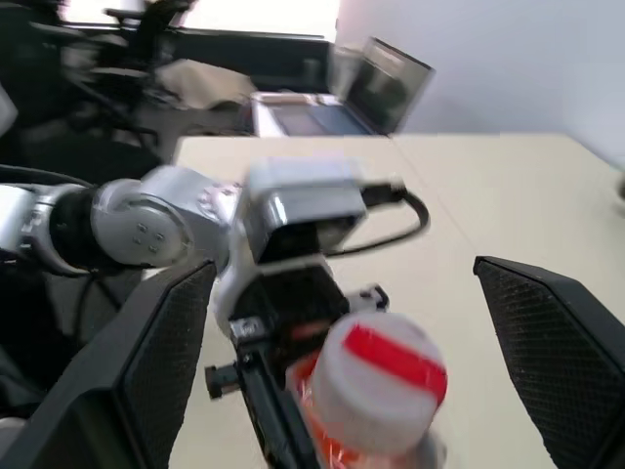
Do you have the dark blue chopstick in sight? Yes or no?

No

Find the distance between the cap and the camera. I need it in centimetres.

About 11.2 centimeters from the camera.

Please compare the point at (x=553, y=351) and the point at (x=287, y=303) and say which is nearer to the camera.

Should be the point at (x=553, y=351).

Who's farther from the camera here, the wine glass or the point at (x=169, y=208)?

I can't tell, because I don't see any wine glass.

